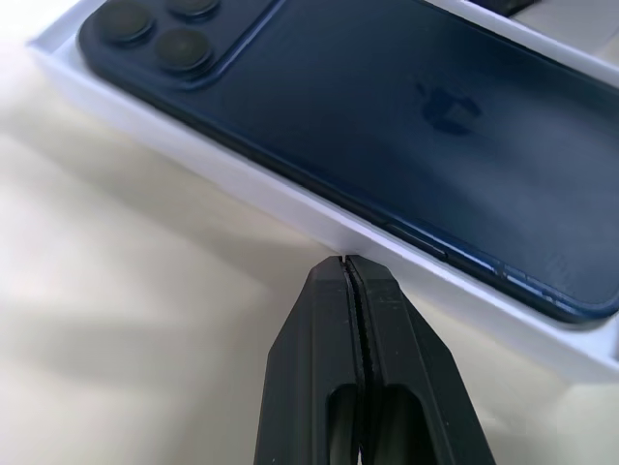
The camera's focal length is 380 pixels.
<question>From where this photo was taken, how far away is the spot at pixel (482, 283)?</question>
<answer>8.6 centimeters</answer>
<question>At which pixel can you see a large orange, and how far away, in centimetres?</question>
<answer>not in frame</answer>
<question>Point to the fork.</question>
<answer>not found</answer>
<question>Quick sanity check: the white box at (289, 194) more than 6 centimeters out from the camera? Yes or no?</question>
<answer>yes</answer>
